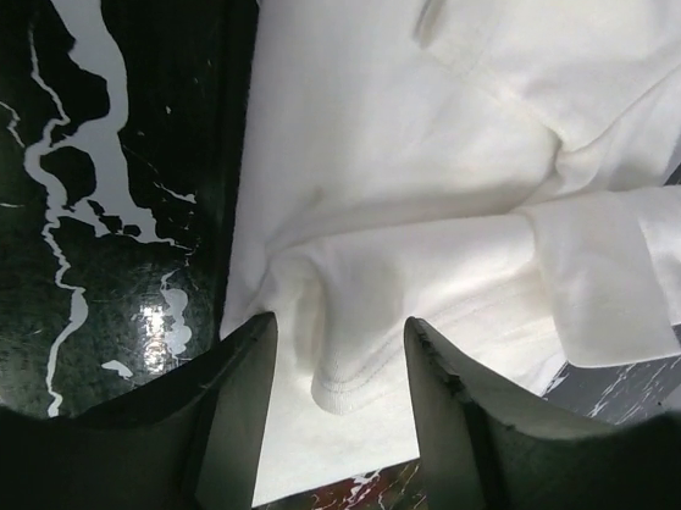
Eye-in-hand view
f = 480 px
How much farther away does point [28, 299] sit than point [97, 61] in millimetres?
24 mm.
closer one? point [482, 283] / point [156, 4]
Point [156, 4].
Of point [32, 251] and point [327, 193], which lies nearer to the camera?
Point [32, 251].
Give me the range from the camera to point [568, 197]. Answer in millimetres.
167 mm.
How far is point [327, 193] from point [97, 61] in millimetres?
63 mm.
